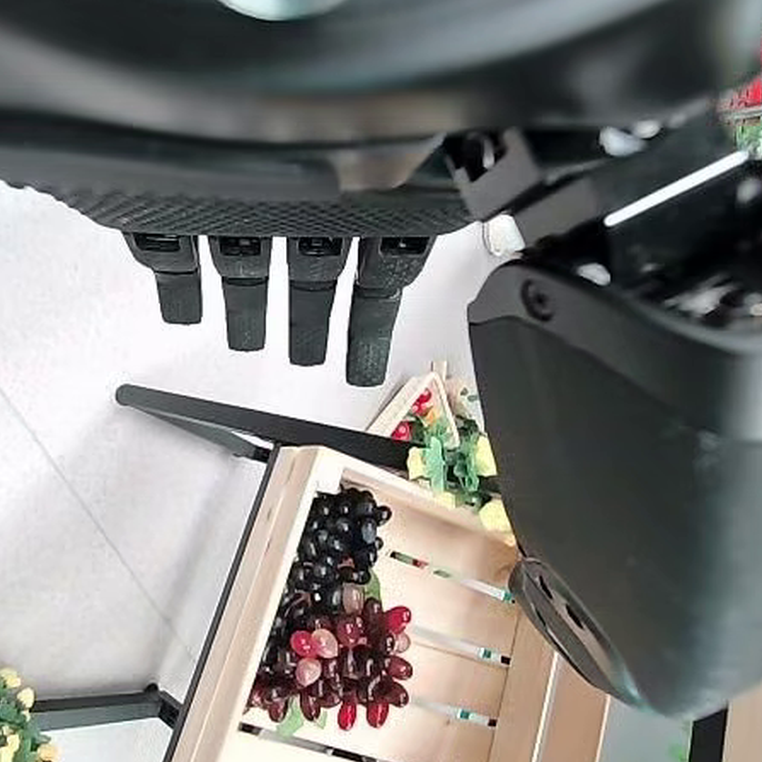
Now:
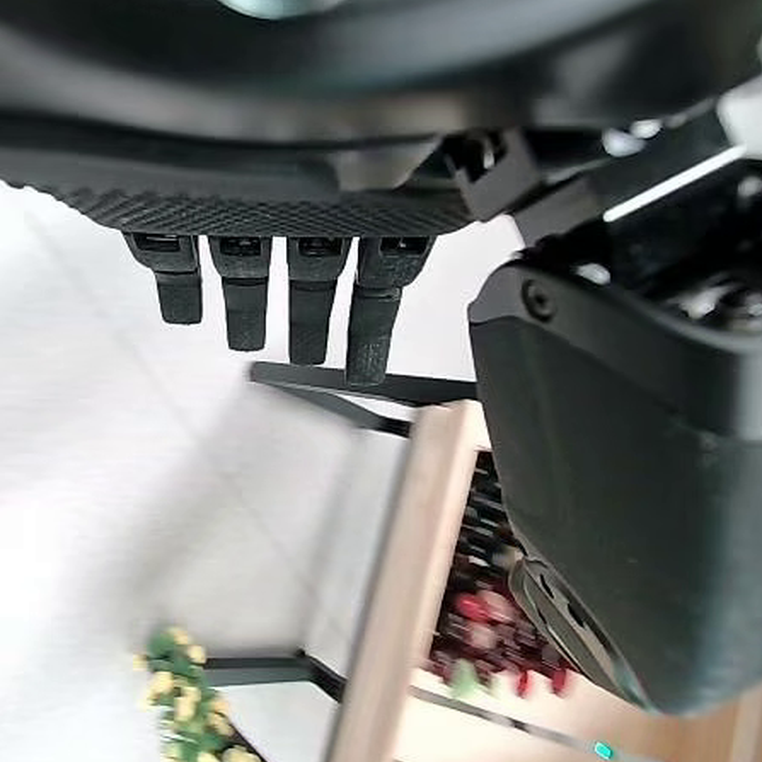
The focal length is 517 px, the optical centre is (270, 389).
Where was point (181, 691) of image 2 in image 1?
[6, 740]
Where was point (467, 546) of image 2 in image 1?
[307, 583]
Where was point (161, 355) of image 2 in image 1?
[17, 372]
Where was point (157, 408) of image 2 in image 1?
[8, 429]
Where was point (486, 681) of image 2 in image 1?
[315, 715]
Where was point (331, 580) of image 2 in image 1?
[188, 611]
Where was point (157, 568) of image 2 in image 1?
out of view
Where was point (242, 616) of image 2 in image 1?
[88, 652]
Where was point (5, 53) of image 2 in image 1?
on the gripper
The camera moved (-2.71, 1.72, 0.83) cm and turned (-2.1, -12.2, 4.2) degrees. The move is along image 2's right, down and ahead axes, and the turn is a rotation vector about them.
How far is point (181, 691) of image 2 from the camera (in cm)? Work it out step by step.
In image 1: (6, 740)
Lens distortion: small
With the camera's turn undone = (6, 740) rotated by (2.1, 12.2, -4.2) degrees = (160, 701)
Disparity in x = 160 - 181 = -21 px
Pixels from centre = 160 - 270 = -110 px
Depth = (focal length * move right - pixels from centre * move ahead) / disparity = (517 * (-2.71) - (-110) * 0.83) / (-21) = (-1401.07 - (-91.3)) / (-21) = -1309.77 / (-21) = 62.4 cm
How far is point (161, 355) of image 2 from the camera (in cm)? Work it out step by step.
In image 1: (17, 372)
Lens distortion: small
With the camera's turn undone = (17, 372) rotated by (2.1, 12.2, -4.2) degrees = (141, 368)
Disparity in x = 141 - 161 = -20 px
Pixels from centre = 141 - 270 = -129 px
Depth = (focal length * move right - pixels from centre * move ahead) / disparity = (517 * (-2.71) - (-129) * 0.83) / (-20) = (-1401.07 - (-107.07)) / (-20) = -1294 / (-20) = 64.7 cm
